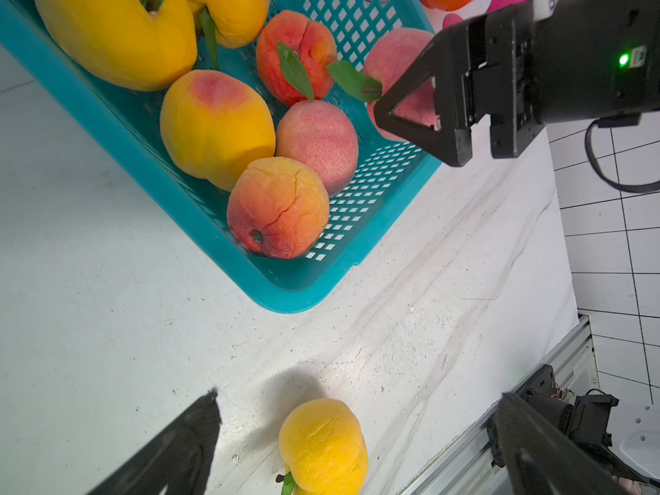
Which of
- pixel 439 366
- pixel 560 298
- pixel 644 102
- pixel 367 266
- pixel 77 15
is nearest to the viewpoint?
pixel 644 102

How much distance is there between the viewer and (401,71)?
197 millimetres

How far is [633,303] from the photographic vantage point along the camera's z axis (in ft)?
1.675

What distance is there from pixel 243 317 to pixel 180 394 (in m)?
0.071

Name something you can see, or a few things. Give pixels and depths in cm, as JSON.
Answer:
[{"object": "pink peach", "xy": [392, 56], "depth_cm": 19.9}]

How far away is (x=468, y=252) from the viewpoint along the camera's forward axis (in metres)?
0.410

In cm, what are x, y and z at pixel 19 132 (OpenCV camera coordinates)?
(-20.6, -7.2, 19.9)

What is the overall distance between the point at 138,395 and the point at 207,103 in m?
0.206

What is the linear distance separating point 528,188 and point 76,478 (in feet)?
2.225

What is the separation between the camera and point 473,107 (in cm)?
14.7

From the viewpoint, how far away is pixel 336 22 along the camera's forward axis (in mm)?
283

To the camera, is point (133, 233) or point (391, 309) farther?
point (391, 309)

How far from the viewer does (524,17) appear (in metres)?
0.123

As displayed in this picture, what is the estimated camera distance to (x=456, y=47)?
133 millimetres

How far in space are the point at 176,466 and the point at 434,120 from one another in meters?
0.220

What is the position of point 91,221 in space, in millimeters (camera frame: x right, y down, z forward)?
(-172, -18, 213)

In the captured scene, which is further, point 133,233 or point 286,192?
point 133,233

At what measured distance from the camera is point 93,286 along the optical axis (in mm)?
212
